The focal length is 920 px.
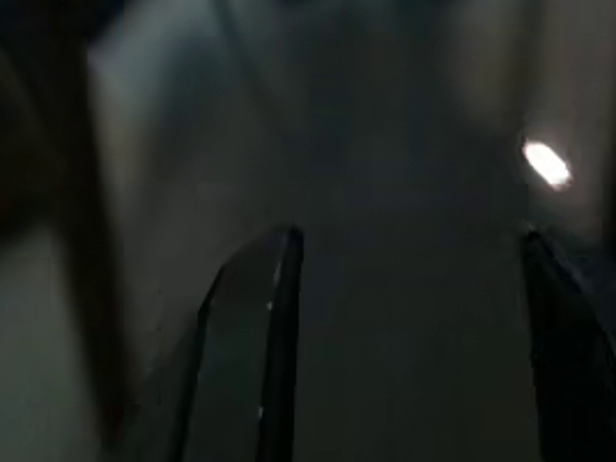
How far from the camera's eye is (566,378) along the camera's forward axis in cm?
9.1

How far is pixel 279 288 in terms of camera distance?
0.09 m

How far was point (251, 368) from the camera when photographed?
0.272 ft

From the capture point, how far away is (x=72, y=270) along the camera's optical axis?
0.76 m

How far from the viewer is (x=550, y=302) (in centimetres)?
9.7

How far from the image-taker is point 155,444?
7.8cm

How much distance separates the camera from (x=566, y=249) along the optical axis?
99 millimetres

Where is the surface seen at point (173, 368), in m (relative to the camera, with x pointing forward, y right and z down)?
(0.084, -0.012, 0.012)

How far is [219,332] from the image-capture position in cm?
8.8

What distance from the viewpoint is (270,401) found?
0.266 feet
